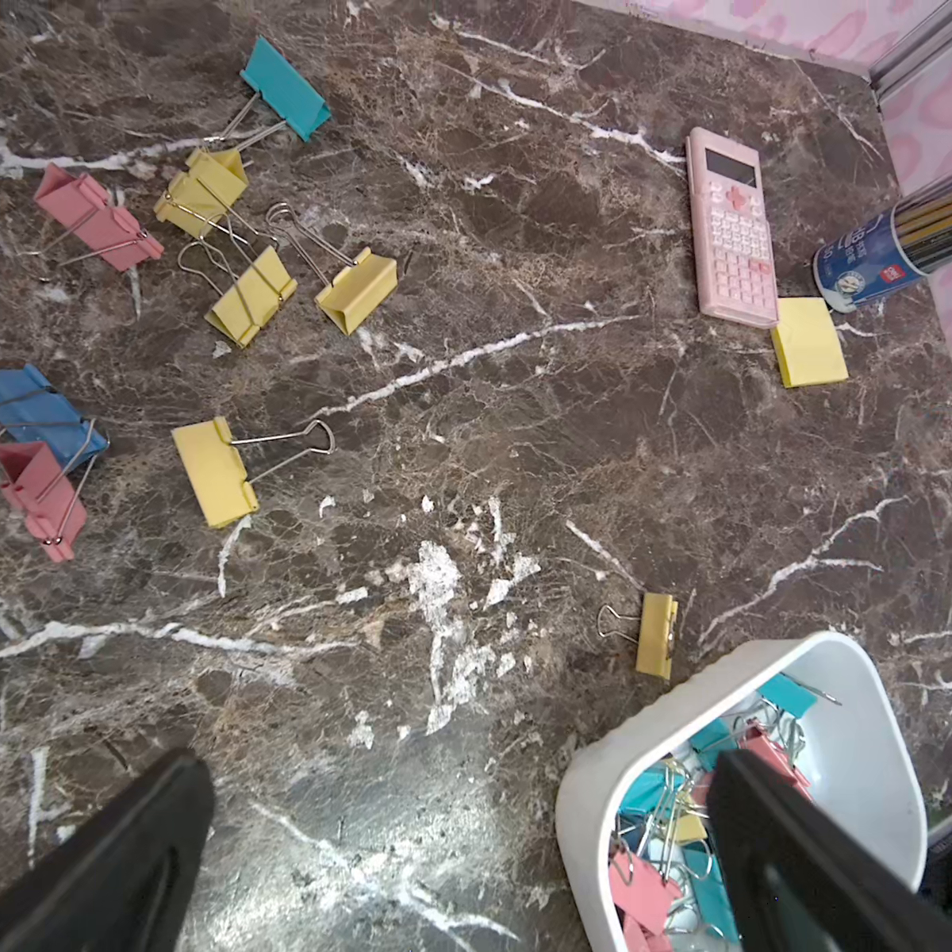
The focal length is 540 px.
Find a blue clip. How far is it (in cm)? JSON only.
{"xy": [289, 94], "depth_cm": 33.5}
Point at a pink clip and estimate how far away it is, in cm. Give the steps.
Pixel: (40, 493)
Endpoints: (10, 443), (72, 548)
Apparent size = √((72 - 10)² + (548 - 443)²) = 122 px
Physical size ≈ 5.3 cm
Depth = focal length × physical size / apparent size = 540 × 5.3 / 122 = 23.5 cm
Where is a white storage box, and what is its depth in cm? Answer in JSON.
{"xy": [854, 761], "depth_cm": 38.0}
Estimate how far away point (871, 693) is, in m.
0.360
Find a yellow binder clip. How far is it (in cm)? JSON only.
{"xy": [362, 282], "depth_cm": 32.6}
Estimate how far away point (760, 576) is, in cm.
42.5
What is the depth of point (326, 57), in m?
0.365
